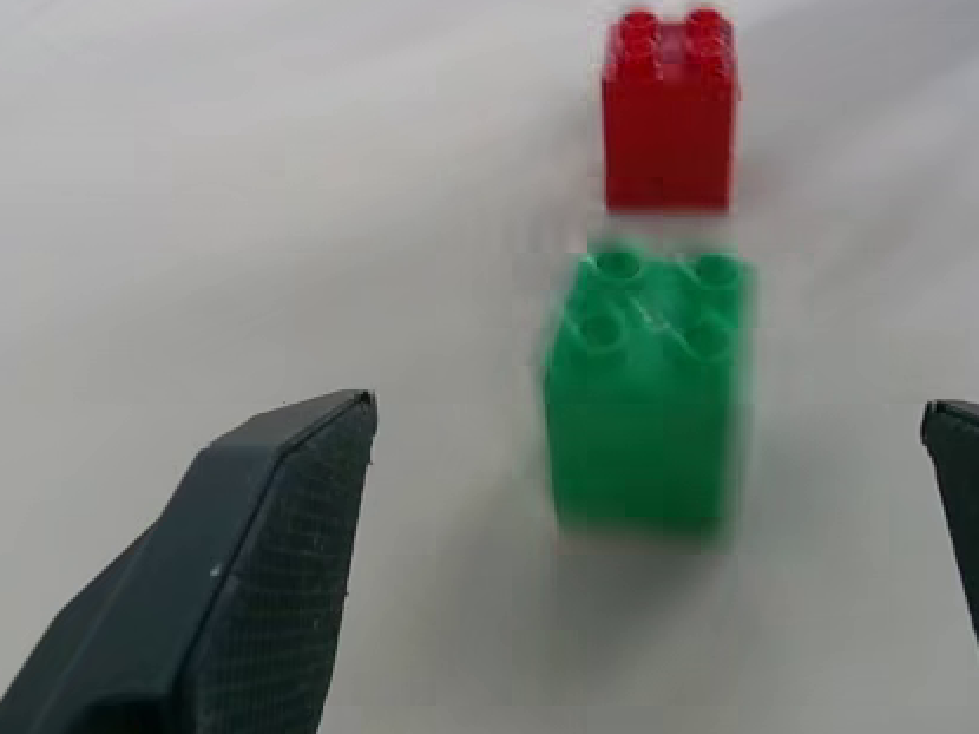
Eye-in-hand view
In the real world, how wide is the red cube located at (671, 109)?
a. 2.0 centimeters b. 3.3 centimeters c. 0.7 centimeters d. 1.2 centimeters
b
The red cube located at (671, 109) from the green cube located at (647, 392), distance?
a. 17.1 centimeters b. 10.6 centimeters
b
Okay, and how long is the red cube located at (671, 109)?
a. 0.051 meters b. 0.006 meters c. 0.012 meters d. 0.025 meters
a
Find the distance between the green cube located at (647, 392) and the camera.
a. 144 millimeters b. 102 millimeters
a
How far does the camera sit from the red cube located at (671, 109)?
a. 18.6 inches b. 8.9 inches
b
